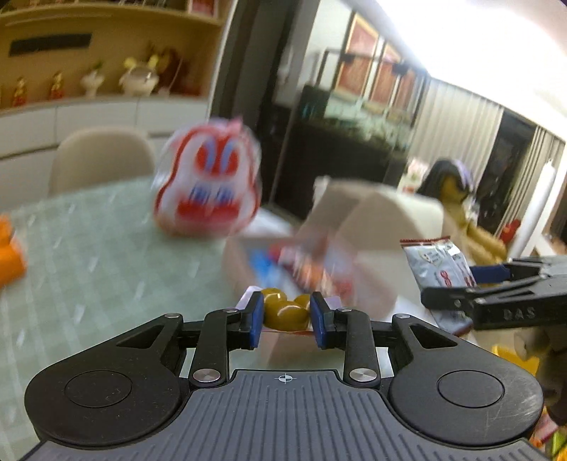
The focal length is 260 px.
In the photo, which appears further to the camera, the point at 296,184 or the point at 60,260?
the point at 296,184

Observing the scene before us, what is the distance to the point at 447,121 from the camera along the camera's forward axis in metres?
3.420

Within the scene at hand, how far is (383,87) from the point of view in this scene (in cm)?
304.1

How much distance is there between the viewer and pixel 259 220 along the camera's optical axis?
1.920ft

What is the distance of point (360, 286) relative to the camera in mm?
416

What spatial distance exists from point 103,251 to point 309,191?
2.105m

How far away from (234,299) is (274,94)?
241.3 cm

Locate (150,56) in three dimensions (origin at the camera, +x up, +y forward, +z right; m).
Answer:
(0.998, 1.100, -0.751)

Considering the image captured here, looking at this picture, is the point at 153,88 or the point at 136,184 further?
the point at 153,88

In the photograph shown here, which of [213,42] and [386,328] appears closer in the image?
[386,328]

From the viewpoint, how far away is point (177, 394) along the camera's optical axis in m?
0.051

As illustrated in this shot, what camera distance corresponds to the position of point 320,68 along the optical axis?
2.173 meters

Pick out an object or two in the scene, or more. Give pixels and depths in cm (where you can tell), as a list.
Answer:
- open white box (245, 262)
- green checked tablecloth (89, 266): 33.3 cm
- large red-and-white snack bag (209, 184): 43.7 cm

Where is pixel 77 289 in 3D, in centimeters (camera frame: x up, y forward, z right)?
(-8.0, 28.9, -29.7)

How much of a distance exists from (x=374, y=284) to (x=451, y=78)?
4.354m

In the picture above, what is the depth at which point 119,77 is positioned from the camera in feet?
3.415

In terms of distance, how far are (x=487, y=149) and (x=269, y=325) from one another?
4651 millimetres

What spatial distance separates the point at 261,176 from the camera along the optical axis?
7.958ft
